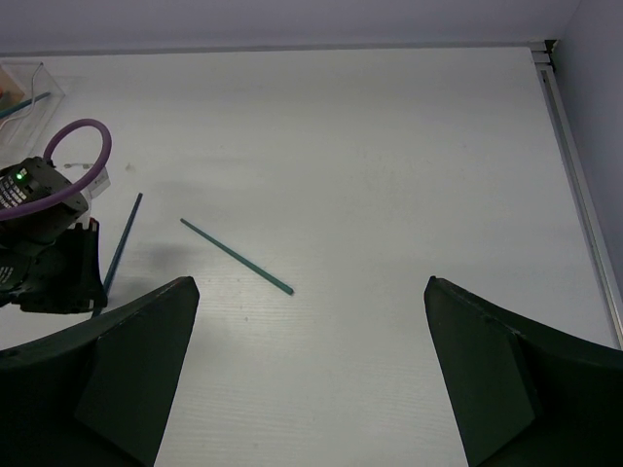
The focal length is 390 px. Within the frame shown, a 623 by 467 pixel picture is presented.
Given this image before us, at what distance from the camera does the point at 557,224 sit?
1.540 ft

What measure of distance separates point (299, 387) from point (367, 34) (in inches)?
22.69

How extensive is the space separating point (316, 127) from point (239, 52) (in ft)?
0.780

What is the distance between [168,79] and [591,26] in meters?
0.653

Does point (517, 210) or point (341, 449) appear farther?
point (517, 210)

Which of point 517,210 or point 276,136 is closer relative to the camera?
point 517,210

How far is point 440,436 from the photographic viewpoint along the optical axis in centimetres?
37.5

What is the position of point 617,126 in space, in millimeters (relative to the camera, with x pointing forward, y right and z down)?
(475, 388, -132)

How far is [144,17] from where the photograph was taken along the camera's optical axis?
665mm

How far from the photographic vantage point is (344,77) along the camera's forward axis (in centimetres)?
62.0

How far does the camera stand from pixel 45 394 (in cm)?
6.7

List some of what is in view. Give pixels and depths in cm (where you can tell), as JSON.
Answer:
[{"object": "clear bin", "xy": [29, 92]}, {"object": "loose stick", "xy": [237, 257], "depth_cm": 48.2}]

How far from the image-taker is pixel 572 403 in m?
0.062

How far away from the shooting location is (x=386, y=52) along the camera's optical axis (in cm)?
63.9

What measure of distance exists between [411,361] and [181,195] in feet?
1.209

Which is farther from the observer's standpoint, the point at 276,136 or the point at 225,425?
the point at 276,136

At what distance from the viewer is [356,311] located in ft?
1.444

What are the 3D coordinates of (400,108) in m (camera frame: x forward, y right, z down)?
(0.579, 0.140, -0.187)
